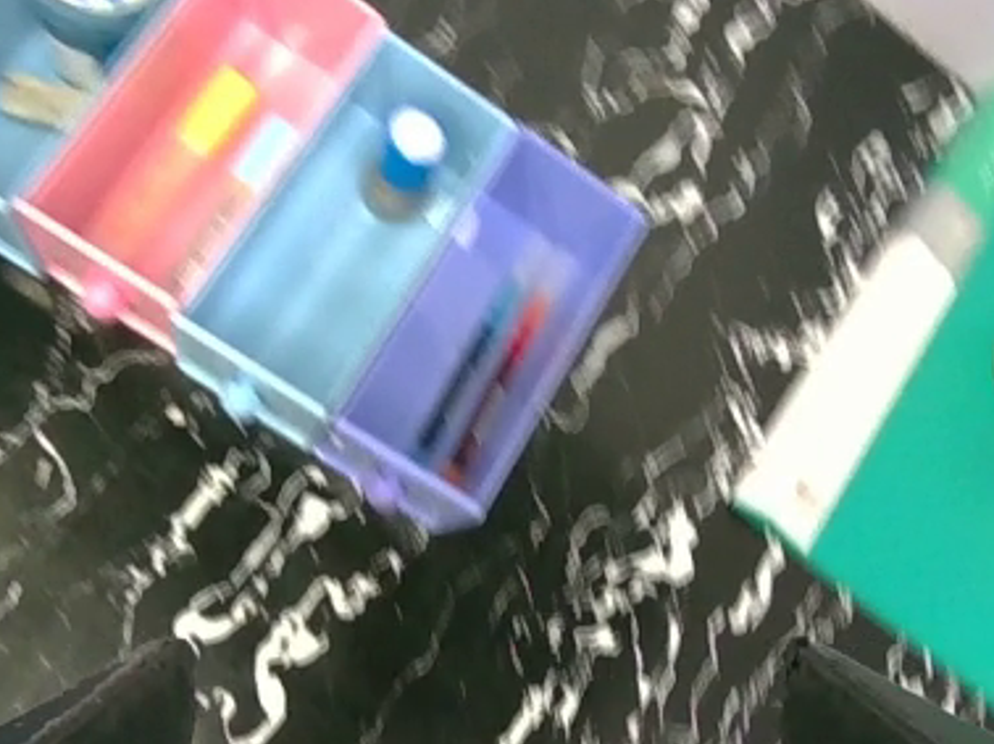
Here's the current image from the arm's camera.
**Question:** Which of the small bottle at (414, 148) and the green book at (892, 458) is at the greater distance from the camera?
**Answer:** green book

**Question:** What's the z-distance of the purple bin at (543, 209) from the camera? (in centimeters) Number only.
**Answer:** 51.1

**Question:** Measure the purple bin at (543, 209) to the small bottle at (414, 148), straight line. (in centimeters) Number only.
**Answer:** 7.9

